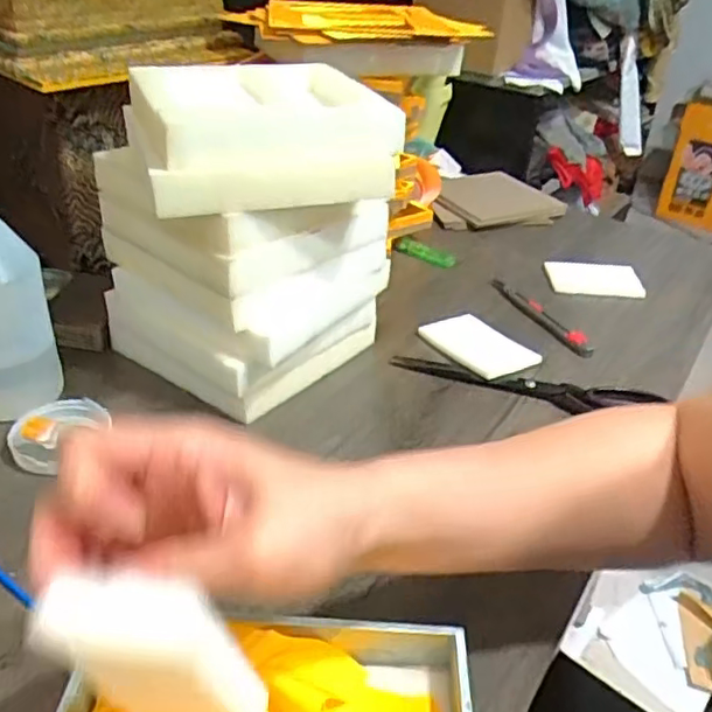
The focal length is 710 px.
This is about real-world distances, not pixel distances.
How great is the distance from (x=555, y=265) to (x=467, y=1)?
2.821 ft

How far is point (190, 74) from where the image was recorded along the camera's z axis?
54.3 cm

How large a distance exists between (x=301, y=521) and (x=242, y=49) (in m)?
0.640

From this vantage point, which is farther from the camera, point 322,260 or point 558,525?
point 322,260

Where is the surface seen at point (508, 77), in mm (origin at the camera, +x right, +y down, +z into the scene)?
(306, -558, 1417)

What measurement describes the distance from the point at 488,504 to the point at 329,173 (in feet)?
0.868

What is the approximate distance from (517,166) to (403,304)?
1.192 m

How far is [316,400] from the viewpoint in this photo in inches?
23.67

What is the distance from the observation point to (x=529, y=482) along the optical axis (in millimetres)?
351

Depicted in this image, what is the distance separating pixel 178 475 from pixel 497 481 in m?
0.161

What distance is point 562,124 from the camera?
63.73 inches

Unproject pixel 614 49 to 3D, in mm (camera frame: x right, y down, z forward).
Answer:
(620, -735, 1695)

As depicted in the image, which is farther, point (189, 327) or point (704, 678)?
point (704, 678)

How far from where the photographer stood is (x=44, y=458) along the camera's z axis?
50.4 cm

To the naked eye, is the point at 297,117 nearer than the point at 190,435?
No

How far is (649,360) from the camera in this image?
678 mm

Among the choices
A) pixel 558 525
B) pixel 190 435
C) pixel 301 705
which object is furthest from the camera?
pixel 558 525

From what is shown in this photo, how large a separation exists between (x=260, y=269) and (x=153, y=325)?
0.440 feet

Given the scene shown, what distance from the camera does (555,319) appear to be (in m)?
0.723

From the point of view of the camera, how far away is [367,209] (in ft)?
1.858

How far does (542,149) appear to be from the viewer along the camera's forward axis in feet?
5.202

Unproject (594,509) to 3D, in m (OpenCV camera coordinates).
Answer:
(0.121, 0.078, 0.359)

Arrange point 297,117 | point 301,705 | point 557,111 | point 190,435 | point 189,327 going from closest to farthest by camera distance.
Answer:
point 190,435, point 301,705, point 297,117, point 189,327, point 557,111
